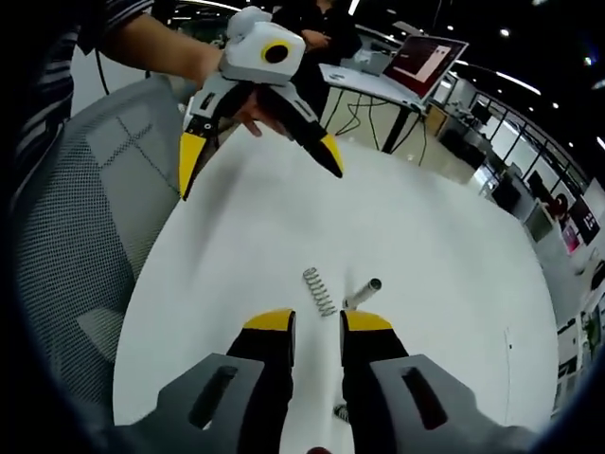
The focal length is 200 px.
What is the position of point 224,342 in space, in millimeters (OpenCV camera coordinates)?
(-69, 102, 146)

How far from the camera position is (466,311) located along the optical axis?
0.20 metres

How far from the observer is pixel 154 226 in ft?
0.70

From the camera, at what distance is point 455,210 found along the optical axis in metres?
0.37

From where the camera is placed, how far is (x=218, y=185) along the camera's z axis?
0.27 m

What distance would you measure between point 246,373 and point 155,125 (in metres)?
0.29

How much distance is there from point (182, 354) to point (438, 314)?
0.29m

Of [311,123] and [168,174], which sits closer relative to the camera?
[311,123]

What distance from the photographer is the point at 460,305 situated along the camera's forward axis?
8.29 inches

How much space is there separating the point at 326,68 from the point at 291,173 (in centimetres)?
40.1

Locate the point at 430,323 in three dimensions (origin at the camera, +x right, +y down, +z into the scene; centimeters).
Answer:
(15.5, 12.0, 18.9)

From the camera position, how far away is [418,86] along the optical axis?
0.36 metres

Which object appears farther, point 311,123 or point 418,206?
point 418,206

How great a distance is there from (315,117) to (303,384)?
0.27 meters

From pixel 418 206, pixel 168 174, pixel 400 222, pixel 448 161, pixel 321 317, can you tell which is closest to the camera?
pixel 321 317

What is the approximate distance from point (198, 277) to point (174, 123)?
0.22 meters

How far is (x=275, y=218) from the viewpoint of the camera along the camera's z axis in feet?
0.82

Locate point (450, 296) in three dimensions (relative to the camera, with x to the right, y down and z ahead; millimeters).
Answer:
(212, 101, 219)

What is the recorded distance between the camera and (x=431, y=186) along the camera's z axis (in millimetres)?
409

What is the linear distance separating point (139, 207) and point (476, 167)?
5.23 metres

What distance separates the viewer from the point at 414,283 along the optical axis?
224 mm

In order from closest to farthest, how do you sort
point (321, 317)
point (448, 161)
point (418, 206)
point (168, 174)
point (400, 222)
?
point (321, 317)
point (168, 174)
point (400, 222)
point (418, 206)
point (448, 161)

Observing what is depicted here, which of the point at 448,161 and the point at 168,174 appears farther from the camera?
the point at 448,161
